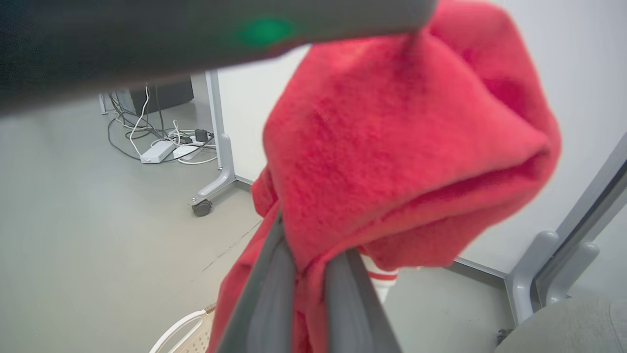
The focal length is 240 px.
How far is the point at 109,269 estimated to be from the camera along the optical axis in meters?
0.638

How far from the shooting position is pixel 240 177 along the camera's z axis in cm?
93.0

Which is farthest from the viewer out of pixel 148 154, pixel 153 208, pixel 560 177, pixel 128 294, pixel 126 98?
pixel 126 98

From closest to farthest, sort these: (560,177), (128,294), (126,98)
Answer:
(560,177)
(128,294)
(126,98)

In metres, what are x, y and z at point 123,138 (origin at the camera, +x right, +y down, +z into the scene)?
(-1.065, -0.205, 1.327)

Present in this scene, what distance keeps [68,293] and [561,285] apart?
1.225 meters

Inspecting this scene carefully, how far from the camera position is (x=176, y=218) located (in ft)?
2.688

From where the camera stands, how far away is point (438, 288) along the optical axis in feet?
2.132

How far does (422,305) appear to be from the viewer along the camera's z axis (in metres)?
0.606

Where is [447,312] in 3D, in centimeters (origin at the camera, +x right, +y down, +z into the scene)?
(34.8, 35.1, 59.5)

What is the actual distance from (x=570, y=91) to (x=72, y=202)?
1457 mm

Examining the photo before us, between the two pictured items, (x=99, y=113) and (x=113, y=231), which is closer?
(x=113, y=231)

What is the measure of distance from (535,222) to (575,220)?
0.072m

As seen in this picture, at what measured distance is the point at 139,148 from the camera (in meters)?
1.220

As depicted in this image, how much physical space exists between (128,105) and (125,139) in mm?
354

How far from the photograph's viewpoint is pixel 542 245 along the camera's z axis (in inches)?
20.92

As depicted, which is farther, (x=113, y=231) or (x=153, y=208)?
(x=153, y=208)

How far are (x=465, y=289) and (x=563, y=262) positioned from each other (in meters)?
0.233

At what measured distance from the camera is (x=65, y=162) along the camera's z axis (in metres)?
1.090

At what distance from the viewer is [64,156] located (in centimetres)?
113.5

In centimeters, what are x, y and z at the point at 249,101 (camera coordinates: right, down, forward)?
(-19.6, -22.9, 75.0)

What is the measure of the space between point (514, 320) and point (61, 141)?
2090 millimetres
